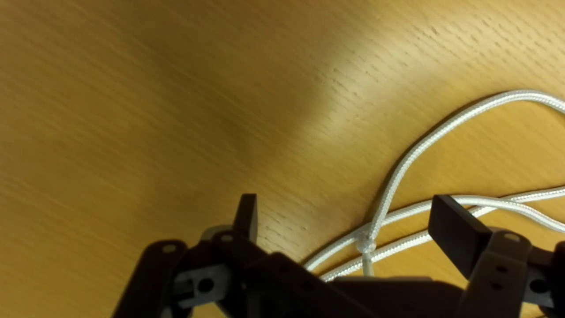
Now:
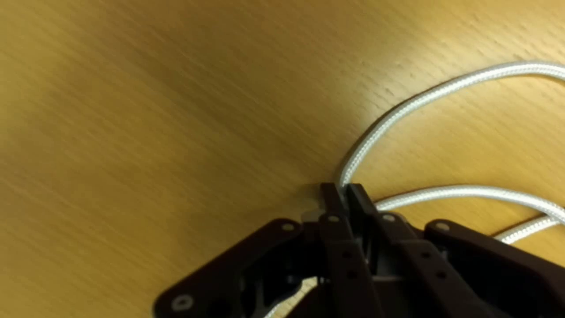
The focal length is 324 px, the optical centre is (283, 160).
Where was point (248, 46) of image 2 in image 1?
[227, 52]
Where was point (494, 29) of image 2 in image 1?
[449, 39]
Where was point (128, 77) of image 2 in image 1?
[111, 82]
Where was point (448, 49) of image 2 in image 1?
[409, 57]
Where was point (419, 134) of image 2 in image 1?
[383, 133]
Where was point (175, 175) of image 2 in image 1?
[161, 174]
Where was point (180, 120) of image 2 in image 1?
[164, 123]
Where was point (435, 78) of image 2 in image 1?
[397, 83]
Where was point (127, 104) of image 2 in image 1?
[111, 107]
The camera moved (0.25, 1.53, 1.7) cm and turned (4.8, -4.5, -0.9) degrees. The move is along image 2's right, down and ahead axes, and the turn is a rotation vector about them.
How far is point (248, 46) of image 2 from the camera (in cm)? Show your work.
Match in image 1: (227, 52)
Lens distortion: small
Without the rotation = (227, 52) rotated by (-4.8, 4.5, 0.9) degrees = (255, 82)
Shift in y = 82 − 46 = 36 px
Pixels from centre = 82 − 160 = -78 px
Depth = (focal length × move down − pixels from centre × move ahead) ÷ shift = (324 × 1.53 − (-78) × 1.7) ÷ 36 = (495.72 − (-132.6)) ÷ 36 = 628.32 ÷ 36 = 17.5 cm
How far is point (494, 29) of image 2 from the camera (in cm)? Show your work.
Match in image 1: (449, 39)
Lens distortion: small
Without the rotation = (449, 39) rotated by (-4.8, 4.5, 0.9) degrees = (479, 67)
Shift in y = 67 − 29 = 38 px
Pixels from centre = 67 − 160 = -93 px
Depth = (focal length × move down − pixels from centre × move ahead) ÷ shift = (324 × 1.53 − (-93) × 1.7) ÷ 38 = (495.72 − (-158.1)) ÷ 38 = 653.82 ÷ 38 = 17.2 cm
